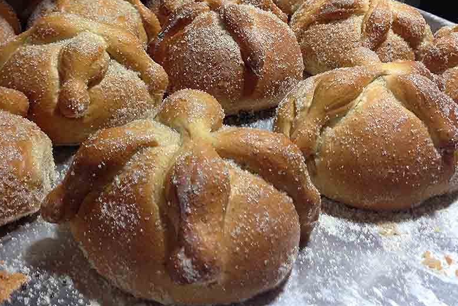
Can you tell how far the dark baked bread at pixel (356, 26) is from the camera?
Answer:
62.4 cm
